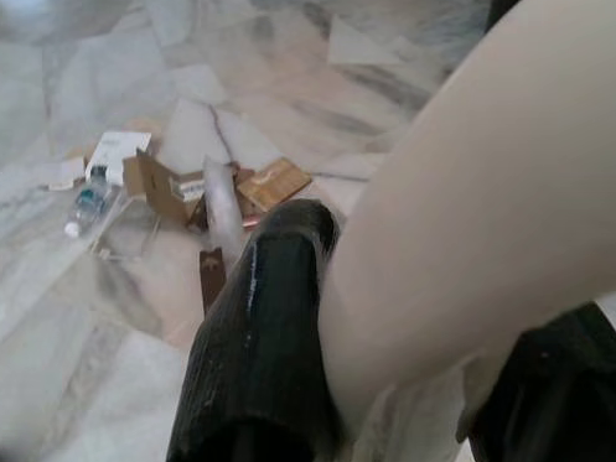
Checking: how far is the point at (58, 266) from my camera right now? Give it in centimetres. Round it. Close to 94 centimetres.
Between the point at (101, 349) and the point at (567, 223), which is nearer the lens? The point at (567, 223), I think.
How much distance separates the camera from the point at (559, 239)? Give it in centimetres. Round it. Roughly 6 centimetres.
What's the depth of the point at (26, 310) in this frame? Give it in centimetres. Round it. It's about 89 centimetres away.
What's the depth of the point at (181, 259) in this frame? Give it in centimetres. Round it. I'd say 95 centimetres.
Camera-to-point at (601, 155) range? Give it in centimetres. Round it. Its depth is about 5 centimetres.
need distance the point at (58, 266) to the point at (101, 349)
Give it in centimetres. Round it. Estimated: 20 centimetres.
